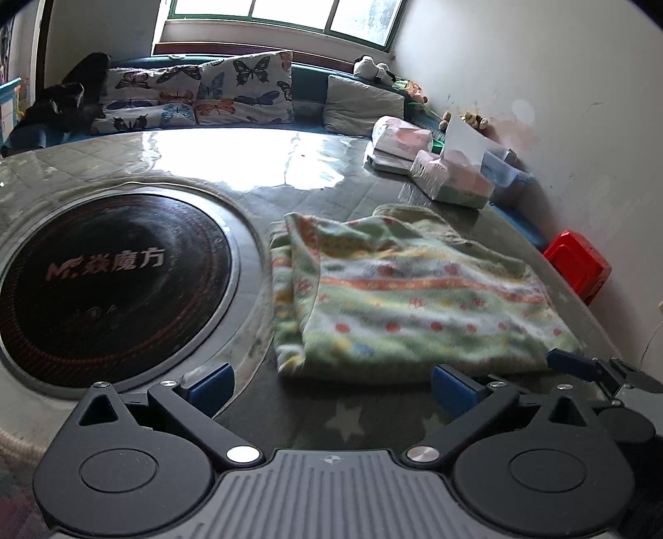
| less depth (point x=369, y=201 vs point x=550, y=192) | point x=369, y=201 |
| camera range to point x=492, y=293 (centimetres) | 27 |
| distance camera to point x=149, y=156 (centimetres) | 33 |
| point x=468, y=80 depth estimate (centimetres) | 170 |
